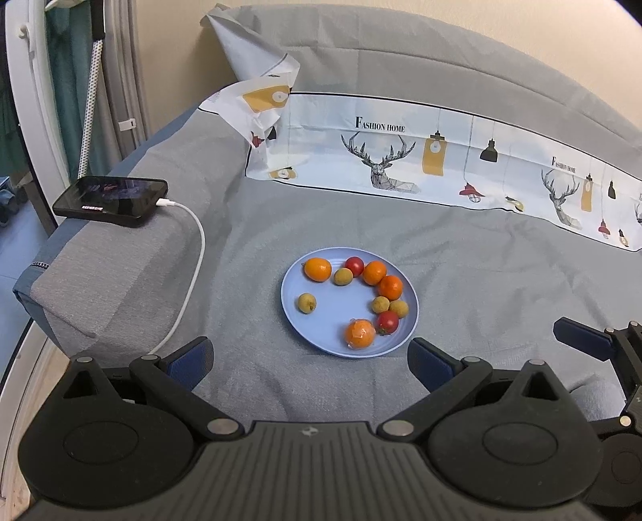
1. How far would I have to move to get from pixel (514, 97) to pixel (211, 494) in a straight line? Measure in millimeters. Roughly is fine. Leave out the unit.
924
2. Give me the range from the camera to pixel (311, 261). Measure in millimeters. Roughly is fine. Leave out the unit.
445
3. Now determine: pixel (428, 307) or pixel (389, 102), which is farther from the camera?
pixel (389, 102)
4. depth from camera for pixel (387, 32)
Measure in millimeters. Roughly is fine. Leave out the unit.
537
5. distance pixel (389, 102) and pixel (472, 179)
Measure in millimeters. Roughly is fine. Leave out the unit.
309
